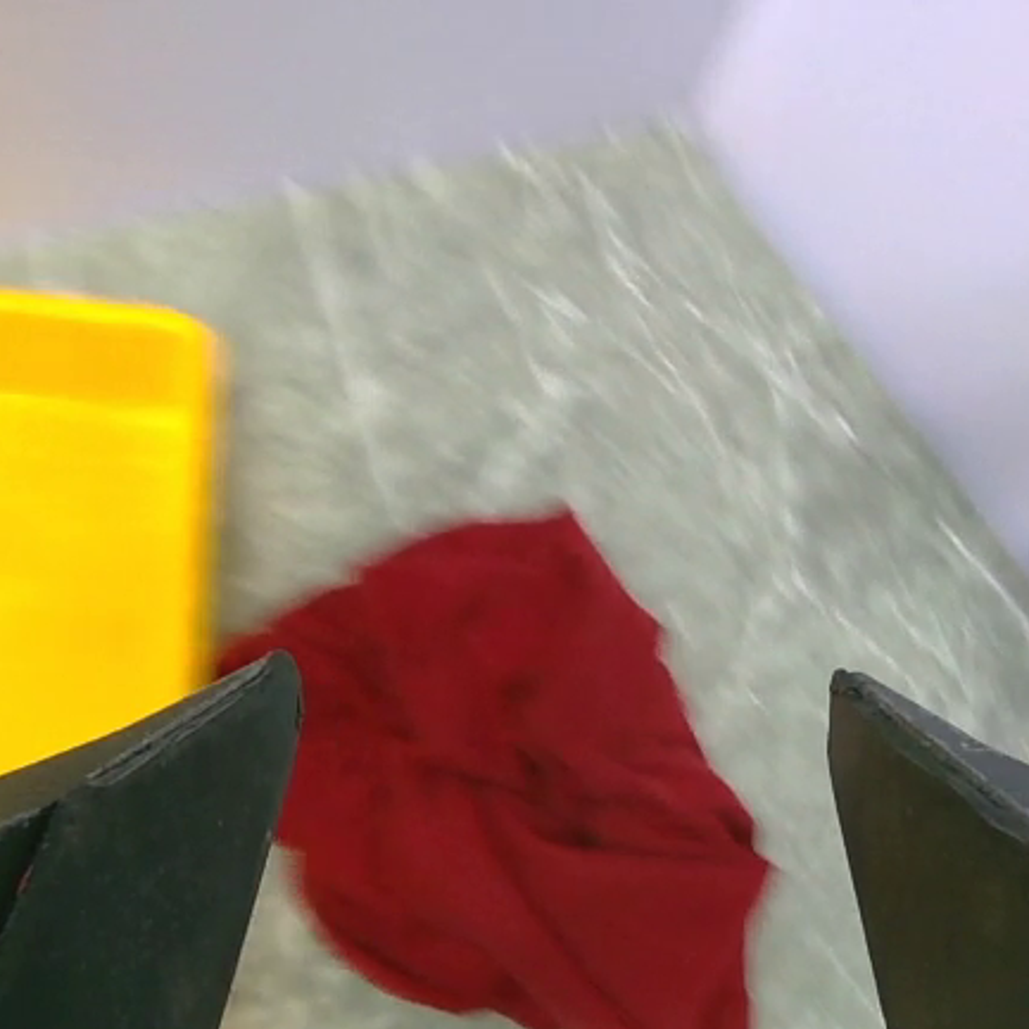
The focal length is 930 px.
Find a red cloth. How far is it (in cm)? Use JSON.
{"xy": [519, 837], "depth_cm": 38.2}
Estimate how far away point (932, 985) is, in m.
0.103
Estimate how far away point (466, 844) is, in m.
0.381
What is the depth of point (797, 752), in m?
0.534
